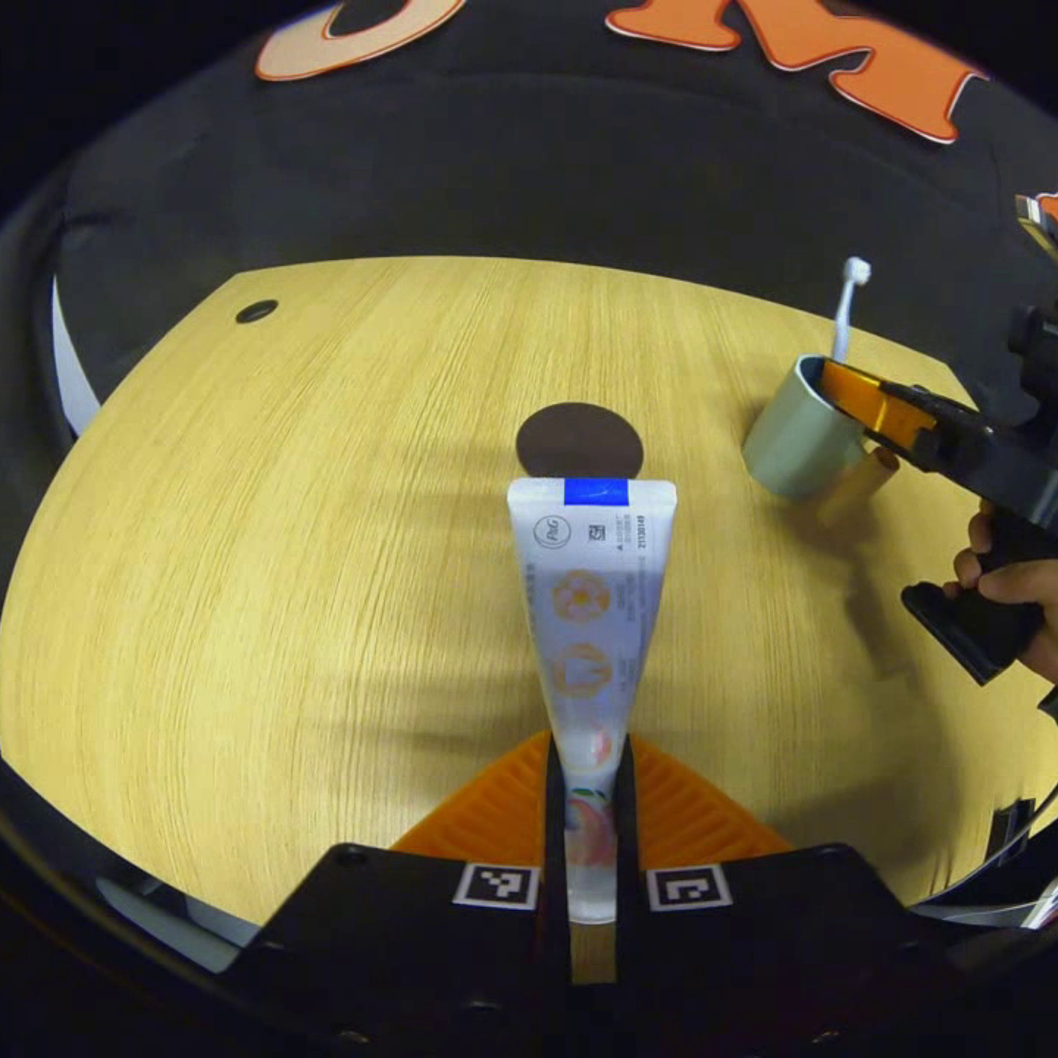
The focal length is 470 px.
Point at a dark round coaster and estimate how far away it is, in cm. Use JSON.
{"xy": [578, 440], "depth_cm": 30.4}
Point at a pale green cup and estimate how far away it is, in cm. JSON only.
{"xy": [804, 440], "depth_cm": 27.2}
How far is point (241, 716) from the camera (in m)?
0.186
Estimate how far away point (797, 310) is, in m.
0.470
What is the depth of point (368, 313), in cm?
35.6
